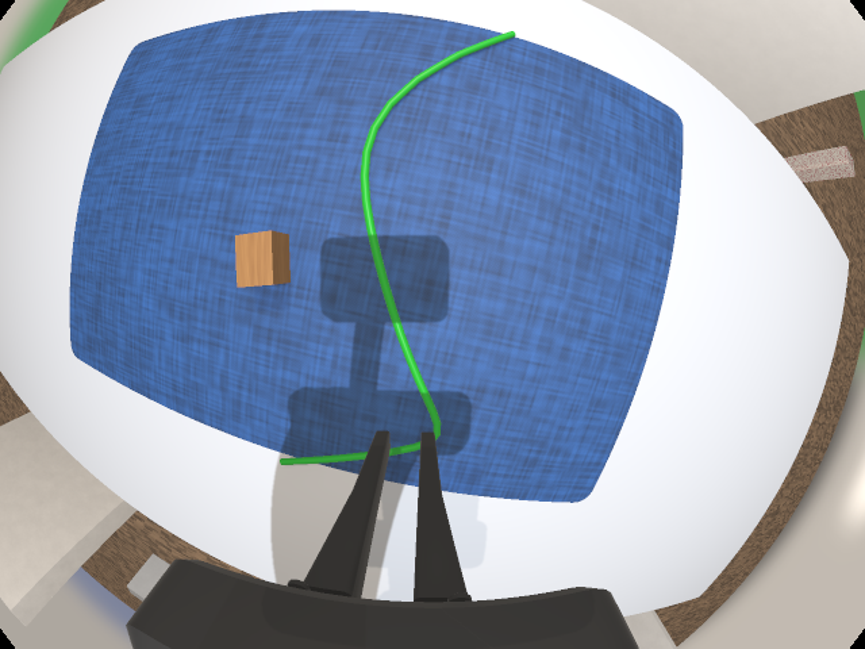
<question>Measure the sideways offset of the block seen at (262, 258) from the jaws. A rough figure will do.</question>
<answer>Left by 8 centimetres.</answer>
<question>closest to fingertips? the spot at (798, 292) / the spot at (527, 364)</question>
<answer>The spot at (527, 364).</answer>
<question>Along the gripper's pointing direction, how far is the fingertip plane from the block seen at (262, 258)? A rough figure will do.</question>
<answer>4 centimetres.</answer>
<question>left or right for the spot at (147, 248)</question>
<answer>Left.</answer>
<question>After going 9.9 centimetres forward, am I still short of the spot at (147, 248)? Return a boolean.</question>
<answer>False</answer>
